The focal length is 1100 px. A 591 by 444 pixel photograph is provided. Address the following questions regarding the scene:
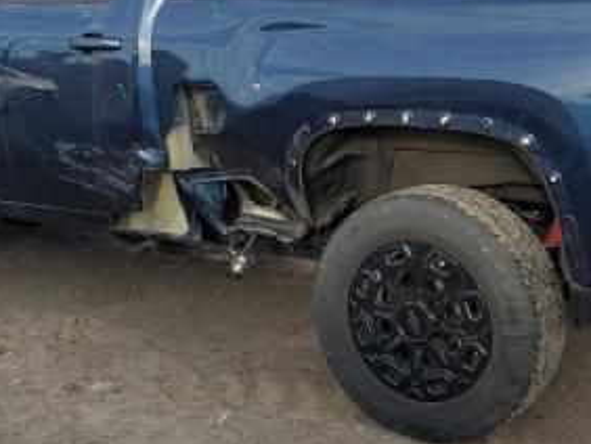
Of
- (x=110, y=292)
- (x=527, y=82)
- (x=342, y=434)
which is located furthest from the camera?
(x=110, y=292)

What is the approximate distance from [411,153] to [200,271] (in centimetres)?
207

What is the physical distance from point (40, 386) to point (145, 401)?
45cm

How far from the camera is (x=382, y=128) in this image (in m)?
3.59

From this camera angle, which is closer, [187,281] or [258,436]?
[258,436]

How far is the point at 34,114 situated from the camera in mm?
4340

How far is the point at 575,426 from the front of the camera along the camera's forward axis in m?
3.74

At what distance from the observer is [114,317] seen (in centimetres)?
498

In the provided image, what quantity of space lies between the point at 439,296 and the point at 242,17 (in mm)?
1169

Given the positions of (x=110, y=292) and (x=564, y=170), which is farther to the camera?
(x=110, y=292)

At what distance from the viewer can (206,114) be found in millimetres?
3955

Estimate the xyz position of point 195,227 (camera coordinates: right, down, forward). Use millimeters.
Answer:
(-386, 19, 4270)

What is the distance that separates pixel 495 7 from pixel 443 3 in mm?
171

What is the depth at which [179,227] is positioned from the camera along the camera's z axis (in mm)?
4288

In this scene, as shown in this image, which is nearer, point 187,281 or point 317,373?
point 317,373

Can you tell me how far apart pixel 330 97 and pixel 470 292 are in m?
0.77

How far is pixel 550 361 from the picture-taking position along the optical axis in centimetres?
332

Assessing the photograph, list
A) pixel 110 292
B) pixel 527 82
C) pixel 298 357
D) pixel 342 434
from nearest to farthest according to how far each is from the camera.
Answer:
1. pixel 527 82
2. pixel 342 434
3. pixel 298 357
4. pixel 110 292

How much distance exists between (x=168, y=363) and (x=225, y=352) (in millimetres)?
241

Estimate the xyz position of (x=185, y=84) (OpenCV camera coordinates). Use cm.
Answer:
(-39, -49, 392)

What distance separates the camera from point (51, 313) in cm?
505

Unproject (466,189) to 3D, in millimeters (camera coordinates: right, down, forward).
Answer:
(556, -106, 3548)

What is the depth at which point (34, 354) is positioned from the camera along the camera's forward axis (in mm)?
4531
